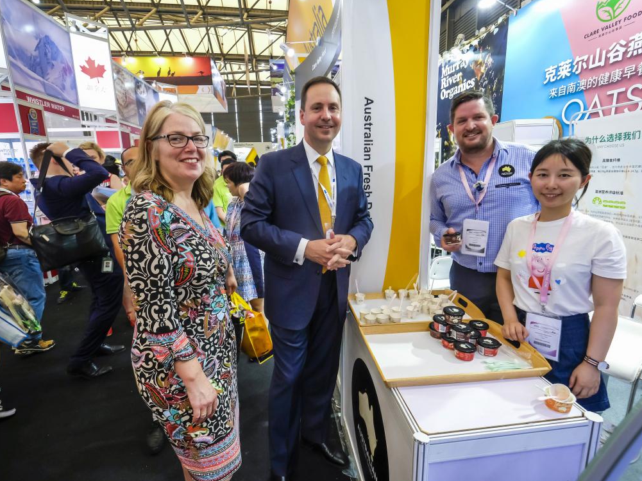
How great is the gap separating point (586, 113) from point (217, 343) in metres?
4.66

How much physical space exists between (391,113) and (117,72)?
659 cm

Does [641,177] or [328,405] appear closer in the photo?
[328,405]

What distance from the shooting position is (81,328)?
148 inches

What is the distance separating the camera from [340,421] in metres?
2.23

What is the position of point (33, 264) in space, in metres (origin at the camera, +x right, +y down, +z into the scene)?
(-2.48, 0.21, 2.97)

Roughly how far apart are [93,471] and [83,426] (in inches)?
17.9

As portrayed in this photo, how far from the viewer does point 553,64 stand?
446 cm

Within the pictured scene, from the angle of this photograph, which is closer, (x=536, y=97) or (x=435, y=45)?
(x=435, y=45)

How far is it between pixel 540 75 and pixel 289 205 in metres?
4.79

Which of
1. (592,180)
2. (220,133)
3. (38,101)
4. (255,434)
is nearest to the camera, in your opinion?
(255,434)

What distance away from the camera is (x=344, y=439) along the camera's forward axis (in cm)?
209

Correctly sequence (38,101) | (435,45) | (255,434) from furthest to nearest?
(38,101), (255,434), (435,45)

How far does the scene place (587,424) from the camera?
3.19 feet

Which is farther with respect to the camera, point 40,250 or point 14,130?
point 14,130

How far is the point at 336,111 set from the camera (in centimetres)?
155

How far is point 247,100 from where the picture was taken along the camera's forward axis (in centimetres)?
2104

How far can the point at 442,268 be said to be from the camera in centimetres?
381

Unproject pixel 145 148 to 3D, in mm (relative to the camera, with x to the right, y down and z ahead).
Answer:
(-581, -305, 1143)

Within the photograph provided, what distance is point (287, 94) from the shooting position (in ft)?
19.7

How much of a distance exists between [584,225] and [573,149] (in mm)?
277

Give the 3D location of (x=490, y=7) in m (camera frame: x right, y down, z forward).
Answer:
(2.83, -3.90, 5.92)

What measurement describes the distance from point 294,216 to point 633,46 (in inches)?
161
